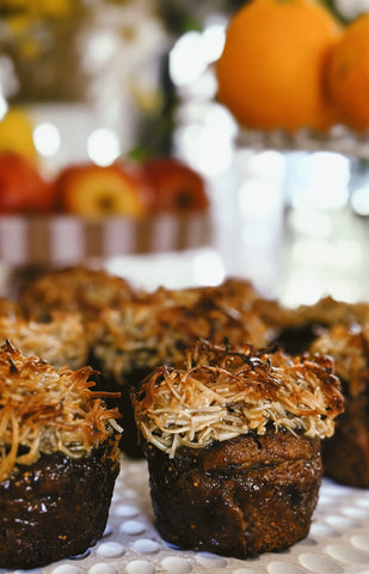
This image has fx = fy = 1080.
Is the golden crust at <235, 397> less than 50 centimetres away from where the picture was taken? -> yes
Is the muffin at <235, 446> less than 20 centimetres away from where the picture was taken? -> no
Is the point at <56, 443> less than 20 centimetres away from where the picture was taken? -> no
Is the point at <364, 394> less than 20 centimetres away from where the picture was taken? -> no
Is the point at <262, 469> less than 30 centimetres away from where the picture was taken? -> no
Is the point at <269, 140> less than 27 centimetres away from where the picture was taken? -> no
